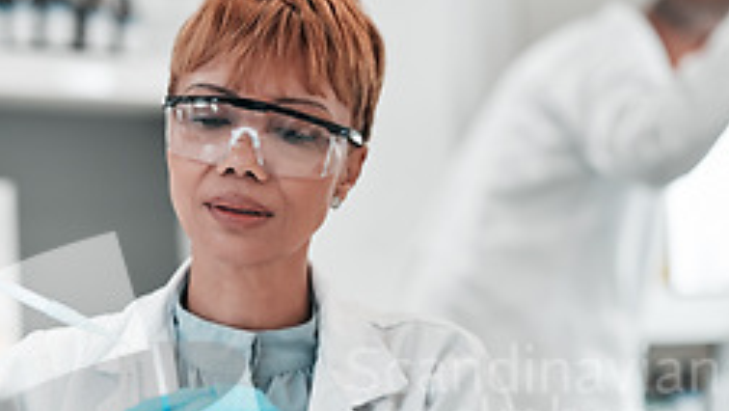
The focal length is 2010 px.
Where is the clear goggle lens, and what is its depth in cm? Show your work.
Pixel: (256, 134)
Edge pixels: (169, 120), (360, 143)
Size in the image = sqrt((360 - 169)^2 + (143 - 120)^2) = 192 px
Physical size ≈ 15.4 cm
Distance = focal length * physical size / size in the image = 2010 * 15.4 / 192 = 161.2 cm
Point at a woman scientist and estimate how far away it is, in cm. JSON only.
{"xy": [261, 345], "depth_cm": 170.2}
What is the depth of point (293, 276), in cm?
172.3
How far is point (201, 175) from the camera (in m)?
1.630
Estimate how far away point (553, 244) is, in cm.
230.8
